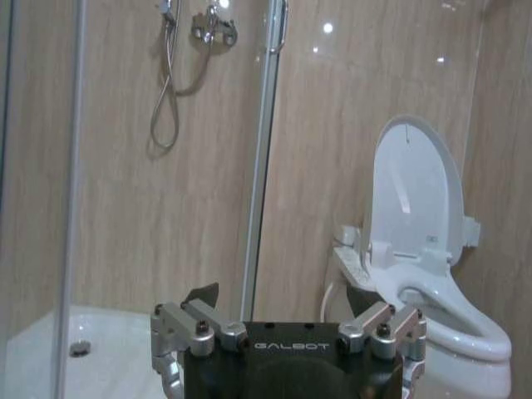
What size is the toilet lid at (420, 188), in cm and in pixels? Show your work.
Actual span ≈ 37.9 cm
Opposite edges: (373, 180), (462, 196)
Apparent span = sqrt((462 - 373)^2 + (196 - 180)^2) = 90 px
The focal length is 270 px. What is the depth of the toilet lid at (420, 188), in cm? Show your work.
Distance = focal length * actual span / apparent span = 270 * 37.9 / 90 = 113.7 cm
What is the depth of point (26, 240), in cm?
98.2
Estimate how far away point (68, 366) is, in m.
0.98
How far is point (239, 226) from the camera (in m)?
1.23
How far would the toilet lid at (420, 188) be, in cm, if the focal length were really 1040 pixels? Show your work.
Distance = focal length * actual span / apparent span = 1040 * 37.9 / 90 = 438.0 cm
